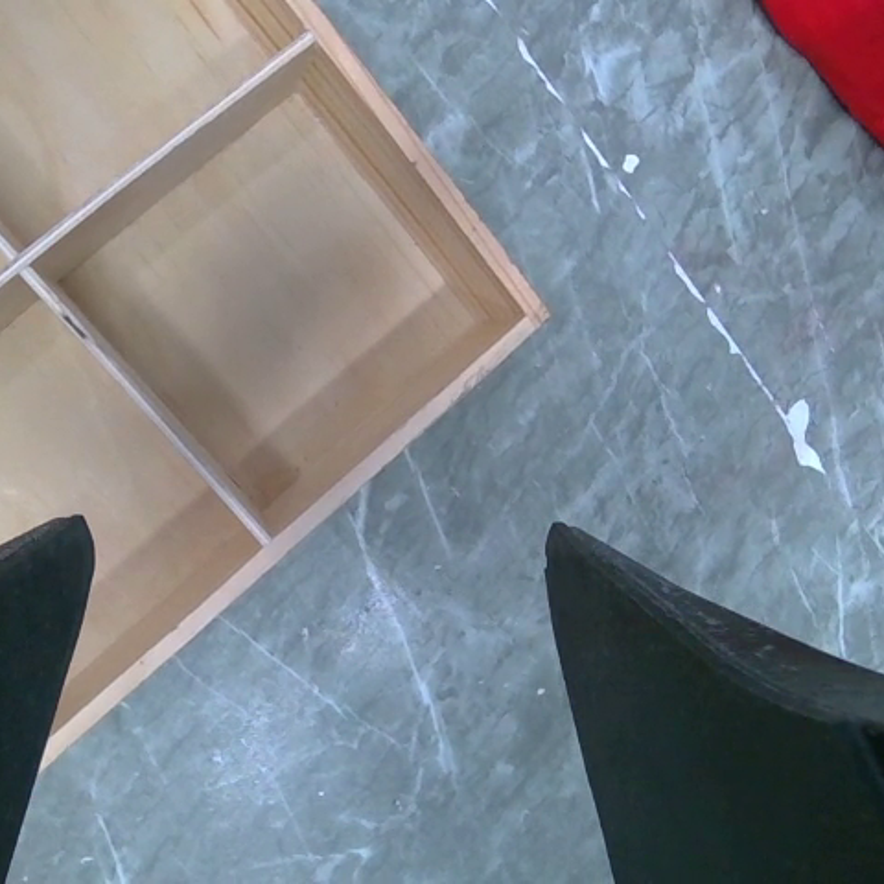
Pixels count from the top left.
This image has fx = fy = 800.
<question>Is rightward gripper motion going to take it toward the pale wooden compartment tray seen at <32, 258>? Answer yes or no.</question>
<answer>No</answer>
<question>Will the fingertips go beyond the pale wooden compartment tray seen at <32, 258> if the gripper is pushed forward 0.2 meters? Answer yes or no.</question>
<answer>Yes</answer>
